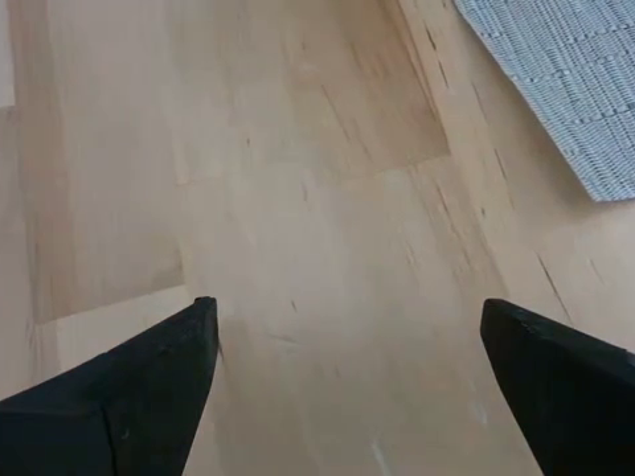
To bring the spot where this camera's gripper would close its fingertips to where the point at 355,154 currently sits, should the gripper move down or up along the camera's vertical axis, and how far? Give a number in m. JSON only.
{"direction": "up", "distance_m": 0.047}

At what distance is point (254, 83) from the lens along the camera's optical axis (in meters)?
0.149

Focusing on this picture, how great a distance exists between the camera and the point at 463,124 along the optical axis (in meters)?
0.144

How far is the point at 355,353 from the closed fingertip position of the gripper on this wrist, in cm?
1.8

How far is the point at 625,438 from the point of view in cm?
6.5

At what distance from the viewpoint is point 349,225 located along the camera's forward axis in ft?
0.435

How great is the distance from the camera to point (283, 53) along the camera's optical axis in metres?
0.153

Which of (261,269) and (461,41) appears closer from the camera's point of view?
(261,269)

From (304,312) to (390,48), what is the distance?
99mm

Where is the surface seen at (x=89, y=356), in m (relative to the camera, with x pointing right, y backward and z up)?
(-0.065, -0.121, -0.034)

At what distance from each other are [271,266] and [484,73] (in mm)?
100

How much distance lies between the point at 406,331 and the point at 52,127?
133mm

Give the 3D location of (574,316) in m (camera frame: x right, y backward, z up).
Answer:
(0.075, -0.124, -0.023)

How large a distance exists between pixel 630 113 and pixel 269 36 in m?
0.128

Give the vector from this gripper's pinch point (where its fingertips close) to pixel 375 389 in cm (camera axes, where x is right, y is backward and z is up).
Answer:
(0.5, -0.9, -2.2)

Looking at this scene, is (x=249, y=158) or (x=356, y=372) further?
(x=249, y=158)

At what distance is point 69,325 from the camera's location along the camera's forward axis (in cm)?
12.3

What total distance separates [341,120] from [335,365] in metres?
0.079

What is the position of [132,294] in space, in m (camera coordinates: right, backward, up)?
(-0.054, -0.126, -0.017)

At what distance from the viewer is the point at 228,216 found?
134 mm

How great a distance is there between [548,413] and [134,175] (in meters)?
0.130

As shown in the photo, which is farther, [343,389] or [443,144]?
[443,144]

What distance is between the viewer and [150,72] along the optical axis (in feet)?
0.496

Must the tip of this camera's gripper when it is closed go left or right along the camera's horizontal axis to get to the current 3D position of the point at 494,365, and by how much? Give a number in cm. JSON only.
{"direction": "right", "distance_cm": 3.1}

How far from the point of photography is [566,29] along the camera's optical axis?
155 millimetres
